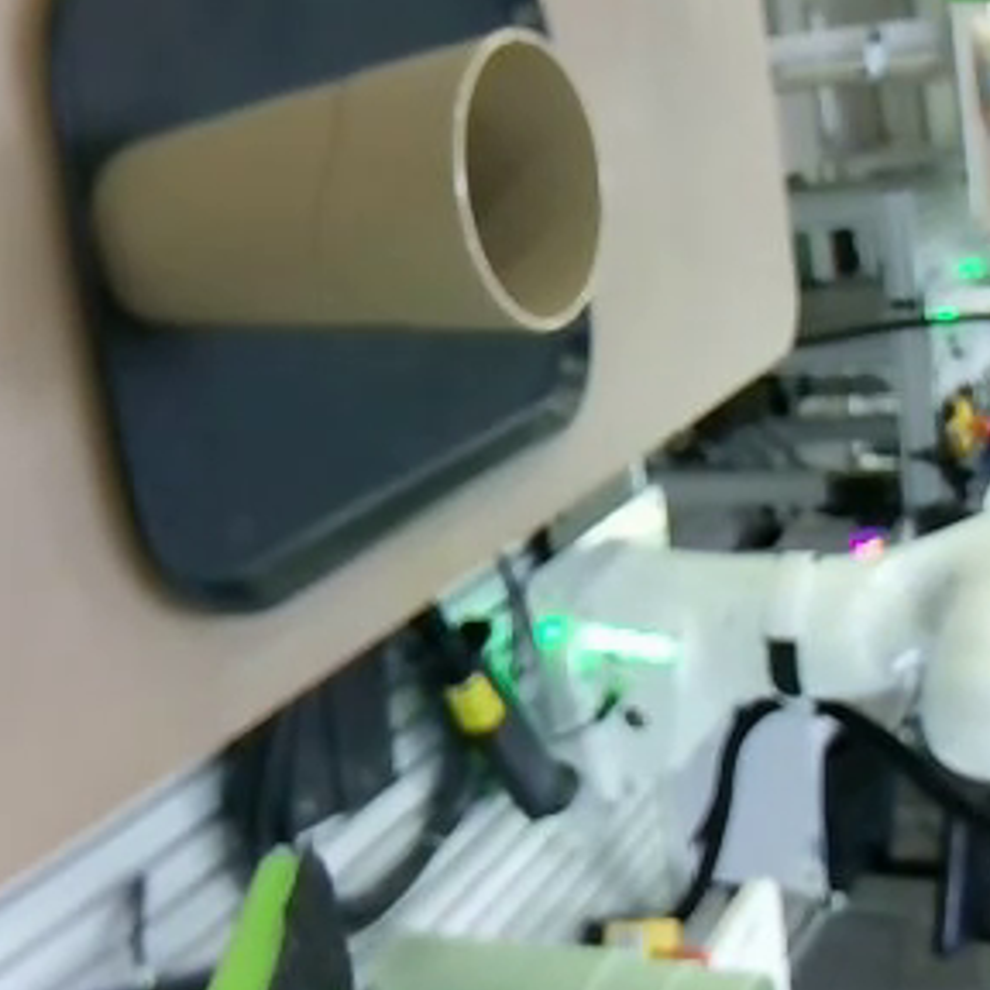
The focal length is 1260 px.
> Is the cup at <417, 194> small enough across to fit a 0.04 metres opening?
no
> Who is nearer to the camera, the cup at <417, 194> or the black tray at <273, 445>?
the cup
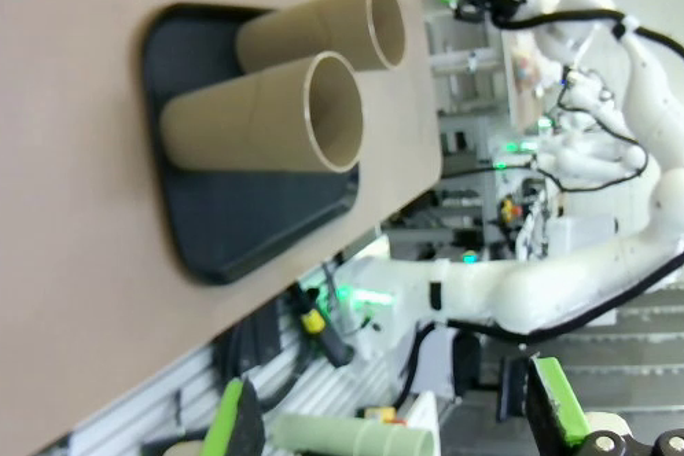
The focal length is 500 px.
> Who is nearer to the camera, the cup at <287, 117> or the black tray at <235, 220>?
the cup
